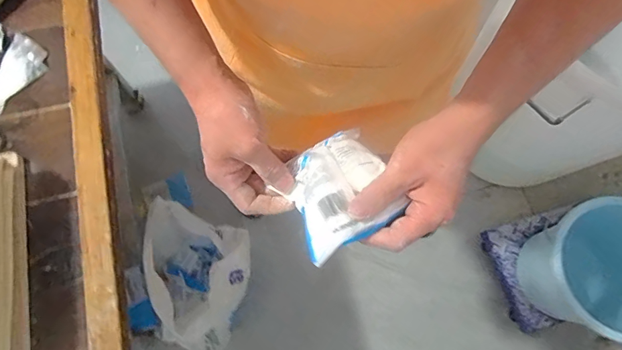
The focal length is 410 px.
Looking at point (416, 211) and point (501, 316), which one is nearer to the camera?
point (416, 211)

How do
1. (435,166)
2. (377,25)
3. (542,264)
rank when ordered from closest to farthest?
1. (435,166)
2. (377,25)
3. (542,264)

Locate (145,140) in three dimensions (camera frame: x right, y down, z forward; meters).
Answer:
(-0.576, -0.120, 1.436)

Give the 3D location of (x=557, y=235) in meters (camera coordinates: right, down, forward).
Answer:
(0.571, 0.139, 0.959)

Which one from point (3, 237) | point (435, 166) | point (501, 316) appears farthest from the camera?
point (501, 316)

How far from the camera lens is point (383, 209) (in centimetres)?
35.1

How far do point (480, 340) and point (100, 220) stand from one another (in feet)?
4.079

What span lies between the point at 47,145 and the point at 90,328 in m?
0.280

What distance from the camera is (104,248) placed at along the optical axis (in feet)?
1.832

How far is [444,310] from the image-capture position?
137.6 cm

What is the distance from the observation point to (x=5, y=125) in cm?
60.4

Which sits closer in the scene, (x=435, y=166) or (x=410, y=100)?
(x=435, y=166)

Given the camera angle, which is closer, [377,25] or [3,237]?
[377,25]

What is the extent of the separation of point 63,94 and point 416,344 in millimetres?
1228

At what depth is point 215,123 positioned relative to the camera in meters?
0.381

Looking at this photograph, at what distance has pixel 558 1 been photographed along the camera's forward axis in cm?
35.0

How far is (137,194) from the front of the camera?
1386mm

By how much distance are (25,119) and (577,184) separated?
158.4cm

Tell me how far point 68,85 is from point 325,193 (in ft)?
1.620

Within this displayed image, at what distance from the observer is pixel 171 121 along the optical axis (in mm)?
1526

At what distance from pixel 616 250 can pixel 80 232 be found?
1350mm

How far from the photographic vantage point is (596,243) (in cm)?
125.5

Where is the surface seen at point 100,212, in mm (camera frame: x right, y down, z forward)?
(-292, 53, 574)
